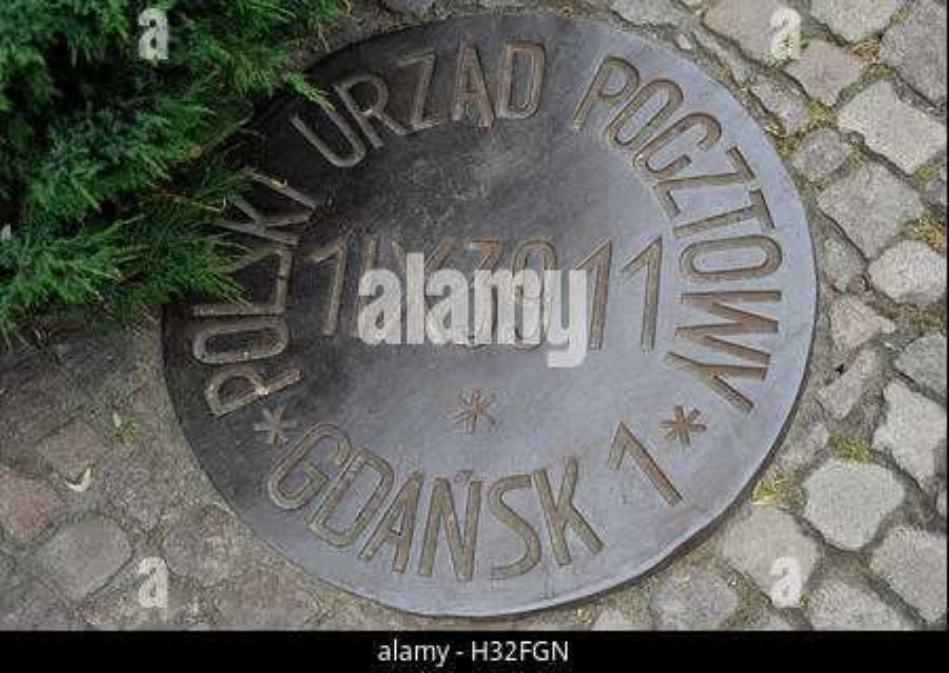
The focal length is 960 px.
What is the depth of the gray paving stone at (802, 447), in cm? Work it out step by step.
Endpoints: (772, 467), (829, 432)
Actual size ≈ 17.5 cm
Size in the image = √((829 − 772)² + (467 − 432)²) = 67 px
Depth = focal length × actual size / size in the image = 960 × 17.5 / 67 = 250.7 cm
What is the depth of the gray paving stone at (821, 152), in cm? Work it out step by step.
Endpoints: (800, 175), (840, 135)
Actual size ≈ 16.4 cm
Size in the image = √((840 − 800)² + (175 − 135)²) = 57 px
Depth = focal length × actual size / size in the image = 960 × 16.4 / 57 = 276.2 cm
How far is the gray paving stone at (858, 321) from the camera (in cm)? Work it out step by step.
Endpoints: (835, 347), (892, 321)
Actual size ≈ 17.0 cm
Size in the image = √((892 − 835)² + (347 − 321)²) = 63 px
Depth = focal length × actual size / size in the image = 960 × 17.0 / 63 = 259.0 cm
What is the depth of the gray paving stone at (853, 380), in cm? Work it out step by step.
Endpoints: (824, 411), (880, 358)
Actual size ≈ 20.4 cm
Size in the image = √((880 − 824)² + (411 − 358)²) = 77 px
Depth = focal length × actual size / size in the image = 960 × 20.4 / 77 = 254.3 cm
